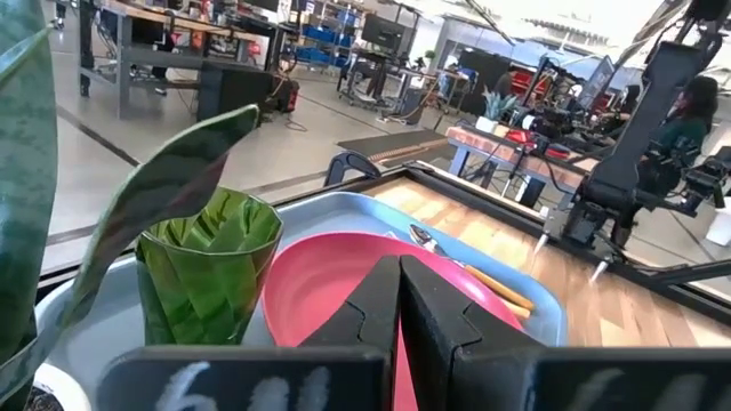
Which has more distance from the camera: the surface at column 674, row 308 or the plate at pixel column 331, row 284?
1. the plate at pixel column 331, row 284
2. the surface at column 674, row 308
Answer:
2.
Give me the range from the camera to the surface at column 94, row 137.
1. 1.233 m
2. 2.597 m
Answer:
2.
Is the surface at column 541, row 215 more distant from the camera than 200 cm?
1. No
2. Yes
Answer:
1.
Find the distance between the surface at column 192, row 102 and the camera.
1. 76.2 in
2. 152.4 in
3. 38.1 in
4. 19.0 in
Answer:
2.
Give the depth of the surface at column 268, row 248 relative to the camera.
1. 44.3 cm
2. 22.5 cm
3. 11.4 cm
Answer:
2.
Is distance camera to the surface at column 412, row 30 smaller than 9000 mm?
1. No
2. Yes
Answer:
2.
